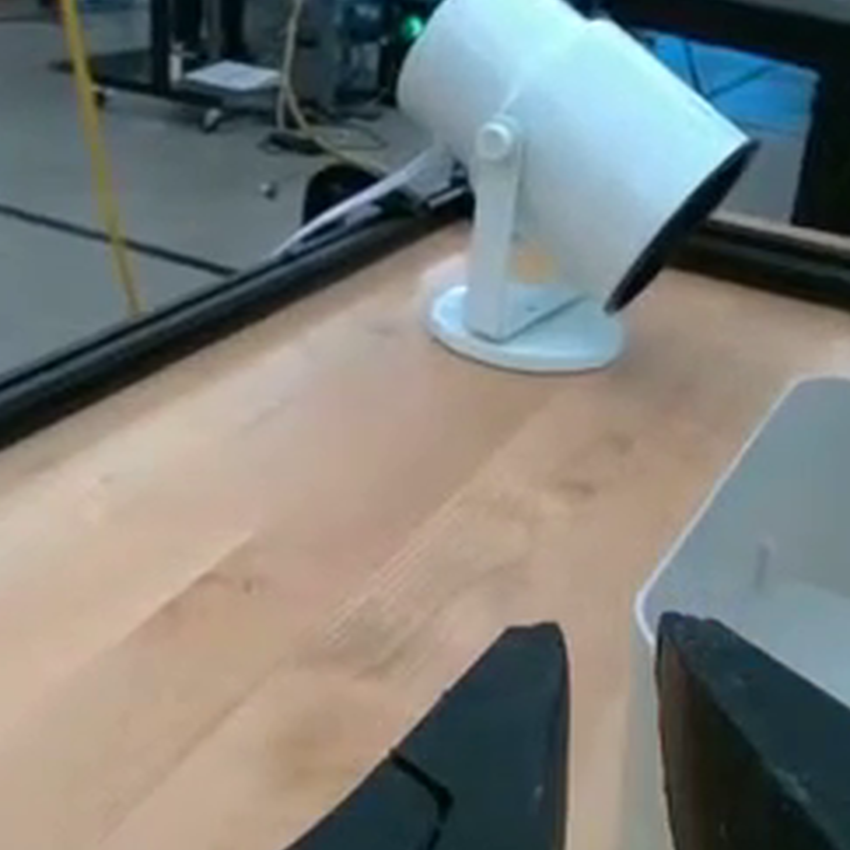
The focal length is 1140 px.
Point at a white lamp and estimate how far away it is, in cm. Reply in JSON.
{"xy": [596, 145], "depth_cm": 51.2}
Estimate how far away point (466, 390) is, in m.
0.536
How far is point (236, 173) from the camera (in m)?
3.333
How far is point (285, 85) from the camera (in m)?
3.571
